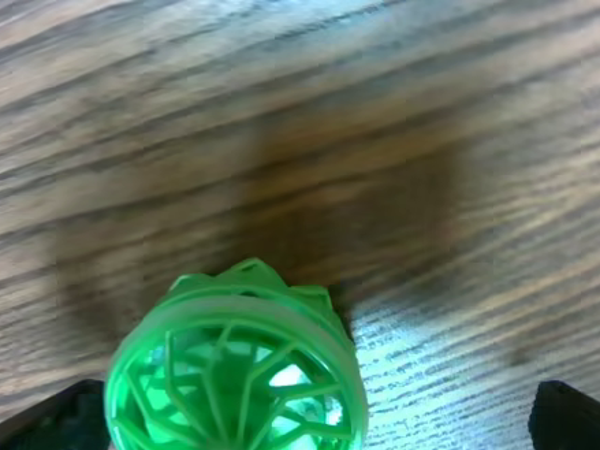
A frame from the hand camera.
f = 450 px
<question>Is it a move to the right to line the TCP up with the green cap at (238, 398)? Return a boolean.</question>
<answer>false</answer>
